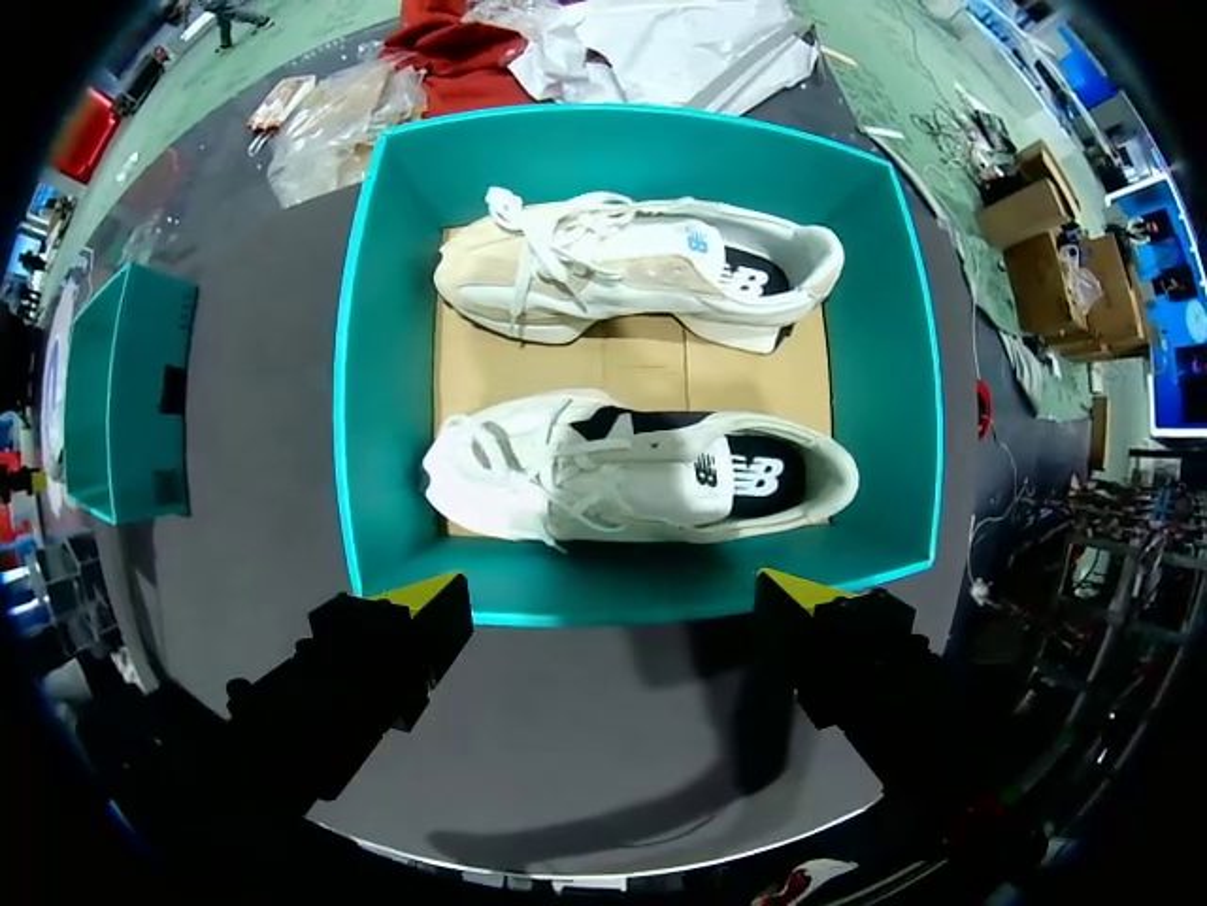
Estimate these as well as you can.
Grasp planning: width of the shoes?
A. 0.051 meters
B. 0.078 meters

B

Range to the shoebox?
A. 0.371 meters
B. 0.226 meters

B

